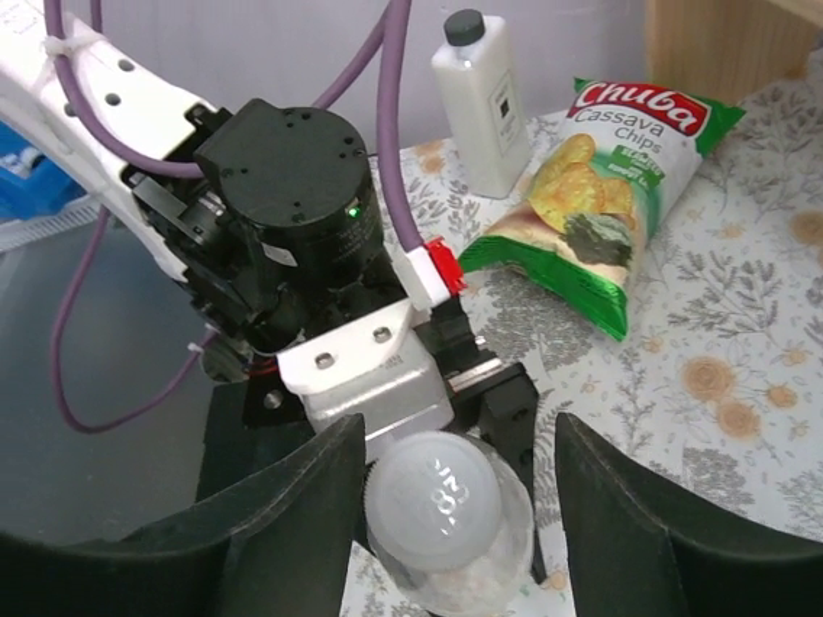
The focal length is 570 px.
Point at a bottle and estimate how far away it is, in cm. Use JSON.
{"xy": [471, 65], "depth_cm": 49.0}
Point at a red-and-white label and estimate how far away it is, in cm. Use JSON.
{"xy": [674, 109], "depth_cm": 50.2}
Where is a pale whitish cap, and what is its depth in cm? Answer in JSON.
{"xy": [432, 500], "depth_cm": 13.0}
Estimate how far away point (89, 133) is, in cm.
27.4
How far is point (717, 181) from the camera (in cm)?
55.8
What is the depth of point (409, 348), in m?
0.179
